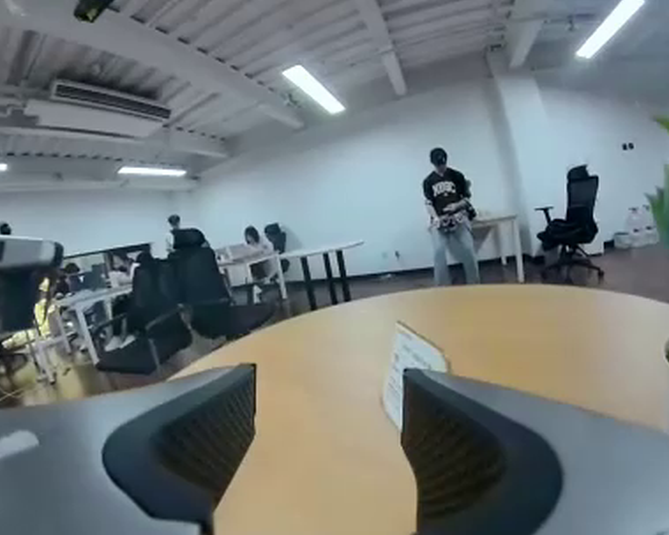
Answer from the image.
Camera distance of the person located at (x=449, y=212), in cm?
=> By my estimate, the person located at (x=449, y=212) is 259 centimeters from the camera.
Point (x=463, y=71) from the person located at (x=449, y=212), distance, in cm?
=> In the real scene, point (x=463, y=71) and the person located at (x=449, y=212) are separated by 243 centimeters, point to point.
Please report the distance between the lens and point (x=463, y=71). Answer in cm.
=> Point (x=463, y=71) sits 307 centimeters from the camera.
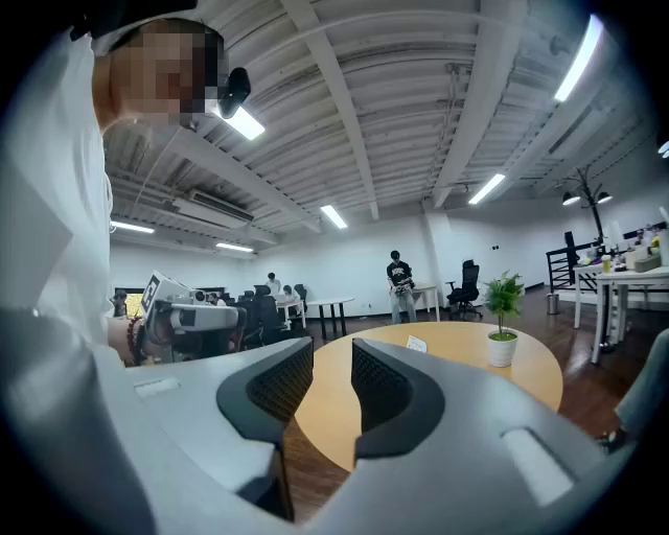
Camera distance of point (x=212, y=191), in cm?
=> By my estimate, point (x=212, y=191) is 242 centimeters from the camera.
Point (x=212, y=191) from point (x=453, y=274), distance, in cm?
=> In the real scene, point (x=212, y=191) and point (x=453, y=274) are separated by 562 centimeters, point to point.
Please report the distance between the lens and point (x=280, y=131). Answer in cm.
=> Point (x=280, y=131) sits 161 centimeters from the camera.
